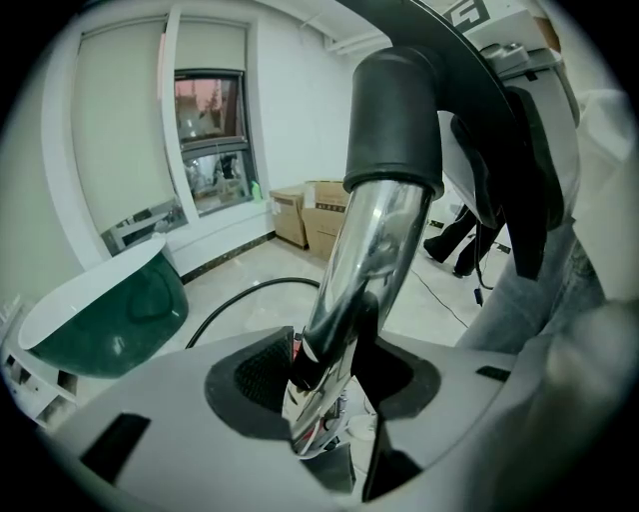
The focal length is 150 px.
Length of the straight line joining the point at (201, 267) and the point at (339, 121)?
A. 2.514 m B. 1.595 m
A

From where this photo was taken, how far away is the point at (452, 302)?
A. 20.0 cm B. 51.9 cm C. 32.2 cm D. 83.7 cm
D

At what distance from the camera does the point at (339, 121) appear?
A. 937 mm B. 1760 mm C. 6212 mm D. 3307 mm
B

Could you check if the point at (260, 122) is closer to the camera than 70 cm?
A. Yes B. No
B

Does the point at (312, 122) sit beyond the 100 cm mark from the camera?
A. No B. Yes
B

